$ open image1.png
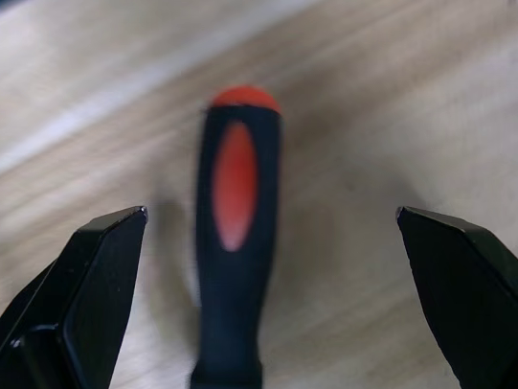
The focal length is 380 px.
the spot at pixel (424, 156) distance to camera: 12.0 cm.
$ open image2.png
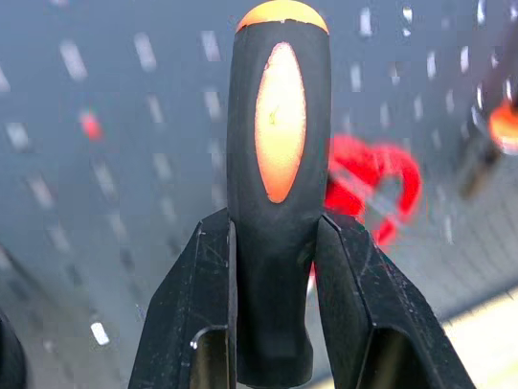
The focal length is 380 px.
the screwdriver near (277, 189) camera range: 8.4 cm.
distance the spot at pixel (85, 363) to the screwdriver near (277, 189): 17.7 cm.
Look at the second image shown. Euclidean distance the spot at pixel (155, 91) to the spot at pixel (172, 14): 2.7 cm.
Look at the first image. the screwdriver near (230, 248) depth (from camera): 10.1 cm.
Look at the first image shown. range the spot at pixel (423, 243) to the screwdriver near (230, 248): 4.9 cm.
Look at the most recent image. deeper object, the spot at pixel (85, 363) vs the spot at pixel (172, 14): The spot at pixel (85, 363).
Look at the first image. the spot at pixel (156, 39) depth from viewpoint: 12.4 cm.
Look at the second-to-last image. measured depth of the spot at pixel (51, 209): 12.2 cm.
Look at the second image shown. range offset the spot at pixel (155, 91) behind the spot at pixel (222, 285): 7.1 cm.
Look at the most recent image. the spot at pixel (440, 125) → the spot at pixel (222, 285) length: 19.3 cm.
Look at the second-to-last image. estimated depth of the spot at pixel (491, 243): 7.6 cm.
